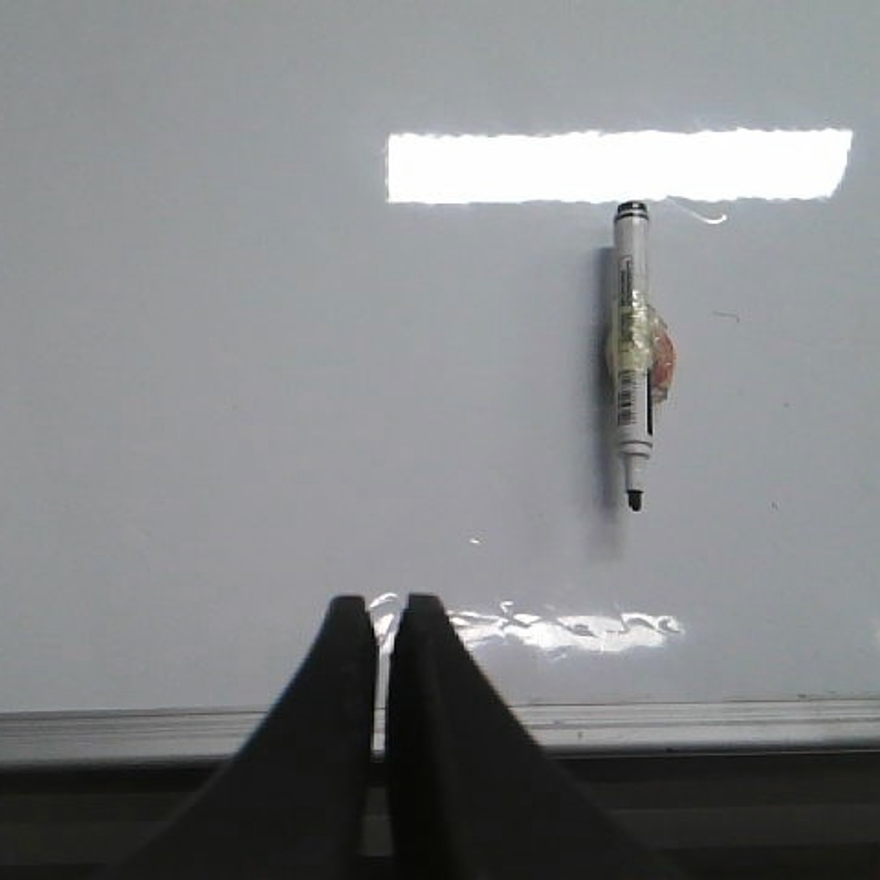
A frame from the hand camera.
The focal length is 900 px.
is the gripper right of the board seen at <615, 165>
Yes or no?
No
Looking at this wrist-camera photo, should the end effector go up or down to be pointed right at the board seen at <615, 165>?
up
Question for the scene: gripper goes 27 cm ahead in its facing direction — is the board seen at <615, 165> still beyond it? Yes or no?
Yes
